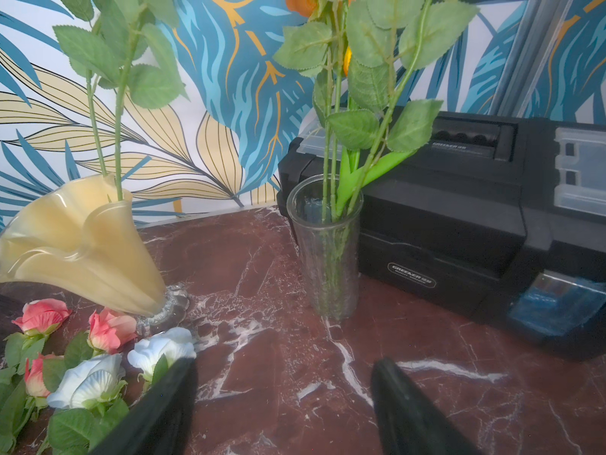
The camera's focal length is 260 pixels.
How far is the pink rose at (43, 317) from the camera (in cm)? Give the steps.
Physical span ≈ 6.1 cm
Opposite edges: (29, 303), (55, 329)
Span in the image = √((55 - 29)² + (329 - 303)²) = 37 px
Distance = focal length · physical span / span in the image = 260 · 6.1 / 37 = 42.9 cm
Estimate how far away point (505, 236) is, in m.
0.238
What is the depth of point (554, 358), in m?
0.304
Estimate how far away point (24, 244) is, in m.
0.289
